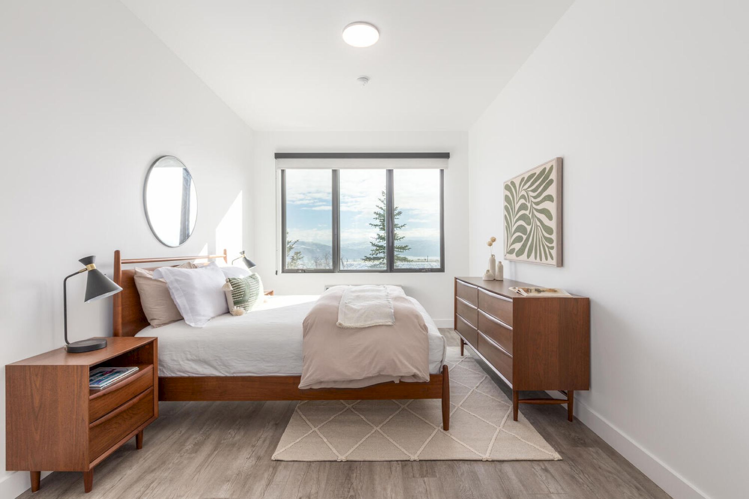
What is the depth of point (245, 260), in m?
3.764
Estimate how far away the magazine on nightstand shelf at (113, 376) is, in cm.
184.3
